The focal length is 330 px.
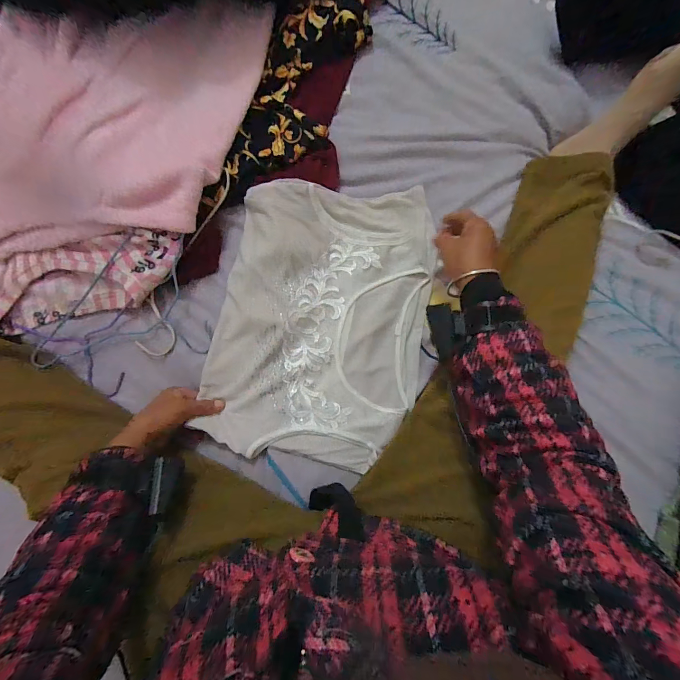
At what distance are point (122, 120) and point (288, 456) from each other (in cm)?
57.5

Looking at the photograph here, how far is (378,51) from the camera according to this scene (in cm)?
57.9

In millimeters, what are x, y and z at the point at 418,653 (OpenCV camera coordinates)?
(45, 181, 182)

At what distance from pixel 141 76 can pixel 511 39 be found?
61.4 cm

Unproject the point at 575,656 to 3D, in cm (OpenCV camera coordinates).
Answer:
(11.0, 14.9, 14.7)

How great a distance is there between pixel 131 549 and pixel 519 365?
449mm

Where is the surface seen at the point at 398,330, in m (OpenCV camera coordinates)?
(0.090, -0.013, 0.502)

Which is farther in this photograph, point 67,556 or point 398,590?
point 67,556

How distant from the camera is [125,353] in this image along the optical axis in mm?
507

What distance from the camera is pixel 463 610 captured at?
200 millimetres

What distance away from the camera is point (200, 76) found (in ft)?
1.846

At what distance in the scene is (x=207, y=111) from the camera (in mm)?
534

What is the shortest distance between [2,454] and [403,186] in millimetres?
694

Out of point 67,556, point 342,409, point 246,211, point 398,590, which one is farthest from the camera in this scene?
point 246,211

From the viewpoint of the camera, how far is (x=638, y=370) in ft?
1.525

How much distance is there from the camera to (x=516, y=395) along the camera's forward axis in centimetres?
32.0

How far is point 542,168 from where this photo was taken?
51.9cm

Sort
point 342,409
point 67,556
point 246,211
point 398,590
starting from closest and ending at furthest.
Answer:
point 398,590 → point 67,556 → point 342,409 → point 246,211

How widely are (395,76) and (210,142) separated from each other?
32.5cm

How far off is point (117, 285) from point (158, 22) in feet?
1.676

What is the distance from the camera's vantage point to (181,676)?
19.6 cm

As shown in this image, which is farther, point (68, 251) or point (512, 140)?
point (512, 140)

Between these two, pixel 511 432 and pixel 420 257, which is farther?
pixel 420 257
